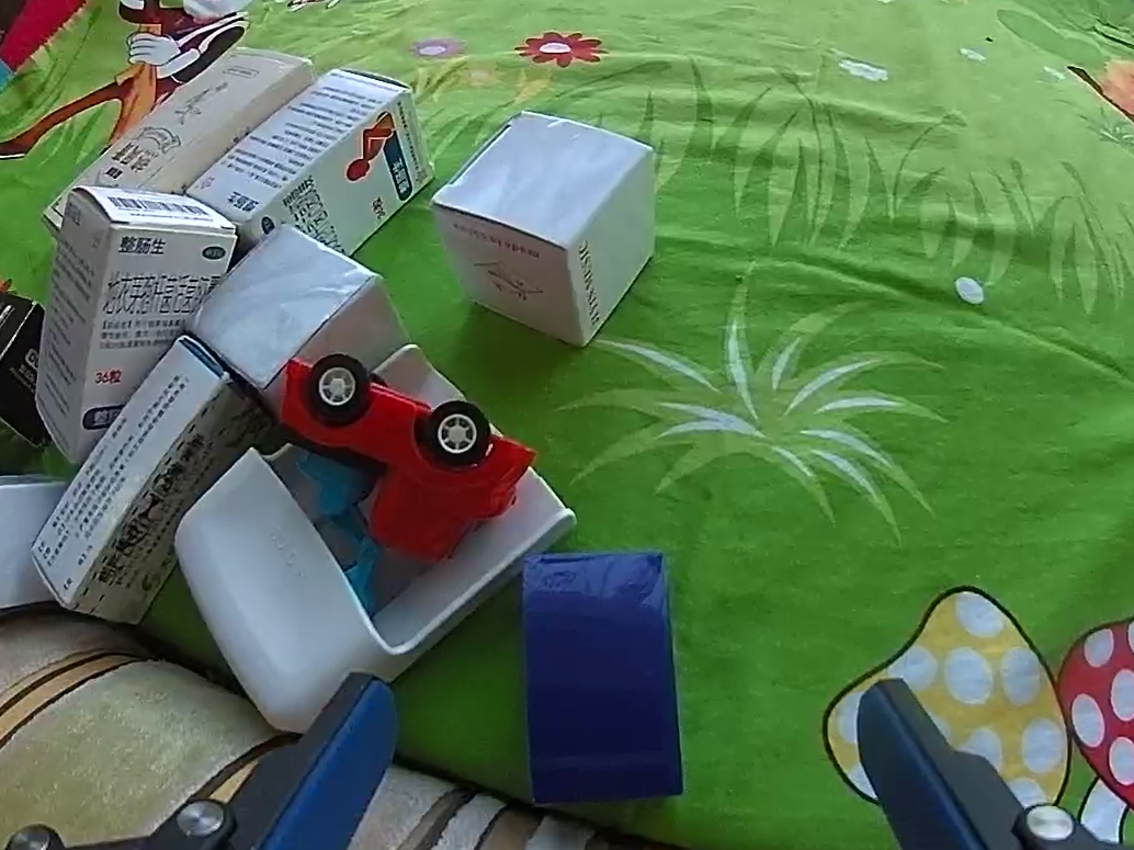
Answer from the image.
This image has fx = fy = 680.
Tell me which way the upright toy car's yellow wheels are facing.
The car is tipped over, with black tyres and pale hubs
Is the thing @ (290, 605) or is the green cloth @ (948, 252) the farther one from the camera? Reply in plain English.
In this photo, of the thing @ (290, 605) and the green cloth @ (948, 252), the more distant one is the green cloth.
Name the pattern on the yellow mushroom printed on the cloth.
White polka dots
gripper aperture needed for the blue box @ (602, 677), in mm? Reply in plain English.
To fit around the blue box @ (602, 677), the fingers should spread 28 mm.
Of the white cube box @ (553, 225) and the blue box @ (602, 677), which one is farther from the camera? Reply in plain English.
From the camera's viewpoint, the farther of the blue box @ (602, 677) and the white cube box @ (553, 225) is the white cube box.
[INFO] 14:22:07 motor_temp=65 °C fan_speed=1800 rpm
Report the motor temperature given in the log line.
65 °C
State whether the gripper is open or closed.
The gripper is open, with its two jaws set wide apart.
